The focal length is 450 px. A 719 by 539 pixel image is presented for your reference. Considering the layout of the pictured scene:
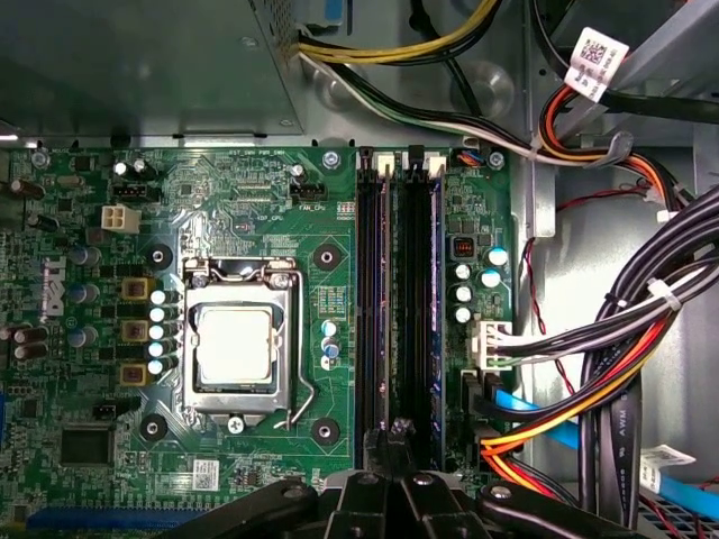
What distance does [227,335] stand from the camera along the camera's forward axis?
0.189m

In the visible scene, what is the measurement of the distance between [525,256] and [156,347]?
0.167 m

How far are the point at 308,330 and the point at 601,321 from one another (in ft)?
0.372

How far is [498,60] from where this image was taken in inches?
8.28

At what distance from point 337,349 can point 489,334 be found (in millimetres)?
62

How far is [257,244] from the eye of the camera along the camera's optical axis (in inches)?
7.77

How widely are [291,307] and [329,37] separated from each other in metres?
0.131

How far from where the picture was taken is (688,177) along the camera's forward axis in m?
0.211

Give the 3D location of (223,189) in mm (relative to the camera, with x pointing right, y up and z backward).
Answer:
(-61, 38, -199)

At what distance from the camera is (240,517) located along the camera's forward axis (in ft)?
0.297

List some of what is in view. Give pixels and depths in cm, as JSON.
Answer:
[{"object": "slot rails", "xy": [411, 303], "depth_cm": 18.9}]

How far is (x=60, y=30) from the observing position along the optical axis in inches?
5.05

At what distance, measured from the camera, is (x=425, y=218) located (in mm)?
188

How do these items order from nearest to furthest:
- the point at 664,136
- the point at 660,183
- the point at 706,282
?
the point at 706,282 < the point at 660,183 < the point at 664,136

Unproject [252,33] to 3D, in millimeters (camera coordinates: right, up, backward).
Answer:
(-31, 71, -129)

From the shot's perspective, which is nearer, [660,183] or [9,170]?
[660,183]

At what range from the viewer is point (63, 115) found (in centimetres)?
18.7

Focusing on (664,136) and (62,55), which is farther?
(664,136)
